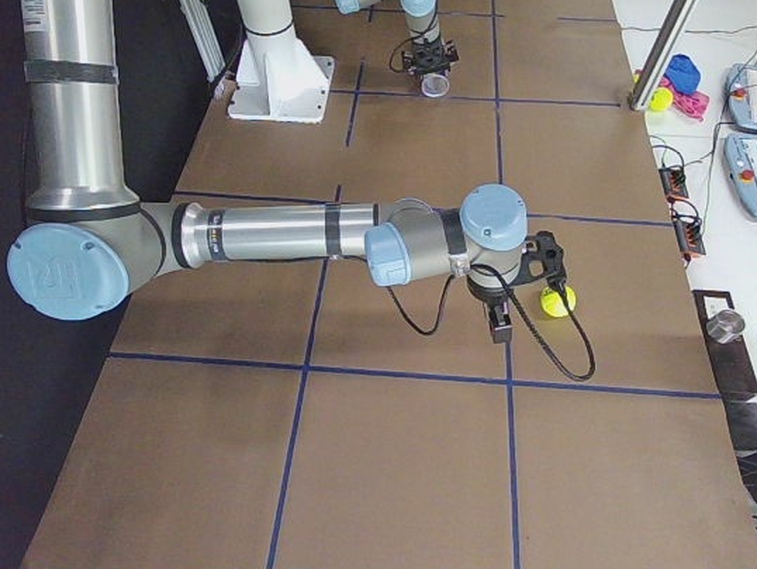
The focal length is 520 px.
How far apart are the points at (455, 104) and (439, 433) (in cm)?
87.5
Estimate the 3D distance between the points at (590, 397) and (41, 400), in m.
1.05
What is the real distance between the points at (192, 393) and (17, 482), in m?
0.34
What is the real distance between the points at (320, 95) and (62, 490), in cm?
104.7
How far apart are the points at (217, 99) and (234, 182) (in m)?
0.32
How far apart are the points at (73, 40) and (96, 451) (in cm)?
74.5
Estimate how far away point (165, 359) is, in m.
1.03
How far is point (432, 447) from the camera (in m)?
0.94
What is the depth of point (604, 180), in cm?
129.6
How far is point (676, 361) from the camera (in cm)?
103.0
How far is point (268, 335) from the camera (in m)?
1.06
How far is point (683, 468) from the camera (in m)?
0.92
